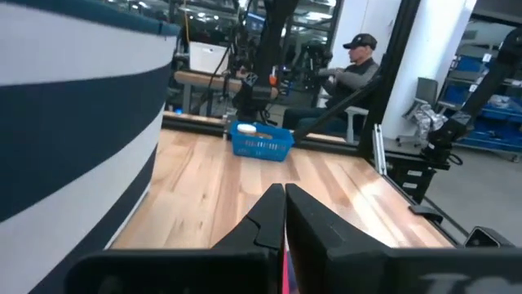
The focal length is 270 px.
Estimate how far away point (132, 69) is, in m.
0.18
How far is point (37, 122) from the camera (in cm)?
12.0
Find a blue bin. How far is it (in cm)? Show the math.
Pixel: (250, 146)
Edge pixels: (232, 137), (291, 146)
Size in the image = √((291 - 232)² + (146 - 137)²) = 60 px
Physical size ≈ 14.3 cm
Distance = focal length · physical size / size in the image = 270 · 14.3 / 60 = 64.3 cm
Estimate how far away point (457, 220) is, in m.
2.48
